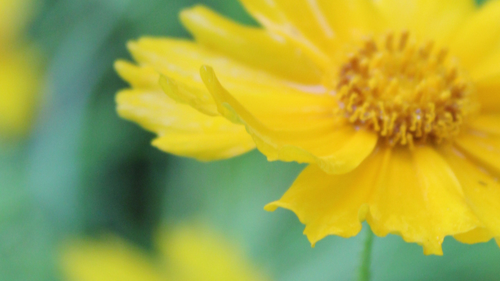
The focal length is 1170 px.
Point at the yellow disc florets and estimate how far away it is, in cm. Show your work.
Position in the image: (404, 90)
Endpoints: (340, 71), (471, 110)
Size in the image = √((471 - 340)² + (110 - 71)²) = 137 px
Real size ≈ 1.3 cm
Depth = focal length × real size / size in the image = 1170 × 1.3 / 137 = 11.1 cm
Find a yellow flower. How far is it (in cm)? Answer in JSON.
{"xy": [404, 93], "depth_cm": 11.1}
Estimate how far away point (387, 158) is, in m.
0.107
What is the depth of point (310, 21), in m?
0.118
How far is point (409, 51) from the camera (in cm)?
11.5
